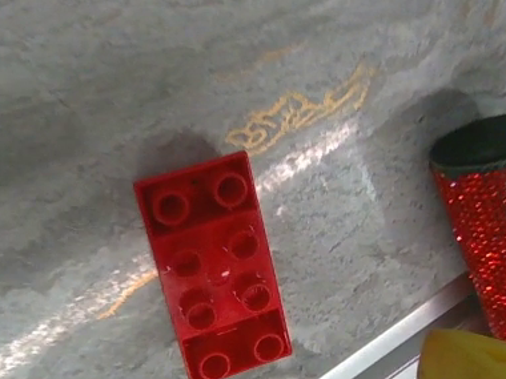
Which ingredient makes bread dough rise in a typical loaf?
Yeast

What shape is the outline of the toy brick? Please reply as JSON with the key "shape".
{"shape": "rectangle"}

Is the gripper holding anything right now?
No, nothing appears to be held by the gripper.

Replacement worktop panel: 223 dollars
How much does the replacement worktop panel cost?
223 dollars

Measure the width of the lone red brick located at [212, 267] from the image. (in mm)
32 mm

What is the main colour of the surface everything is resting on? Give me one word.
Grey

